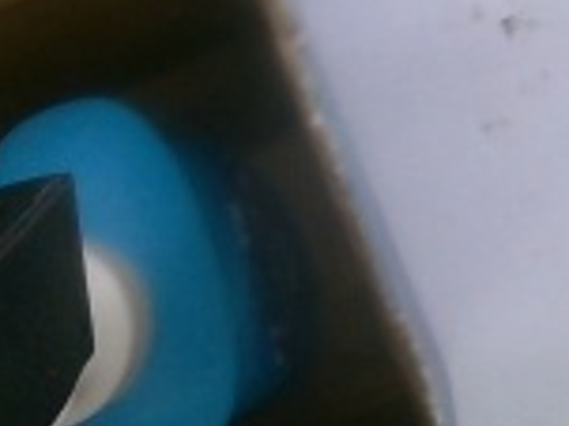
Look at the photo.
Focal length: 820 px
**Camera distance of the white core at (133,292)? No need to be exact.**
6 inches

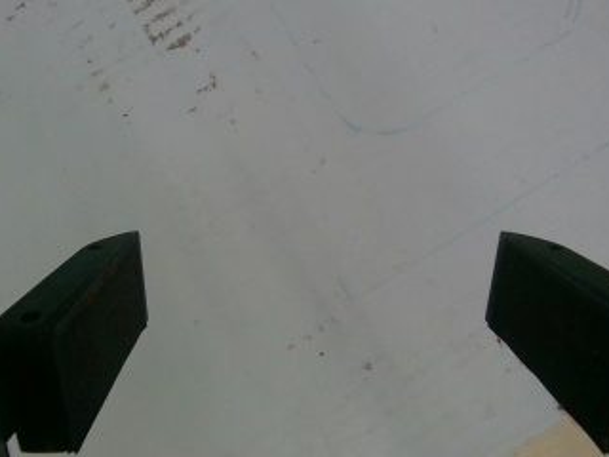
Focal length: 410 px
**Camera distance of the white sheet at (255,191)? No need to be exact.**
10 inches

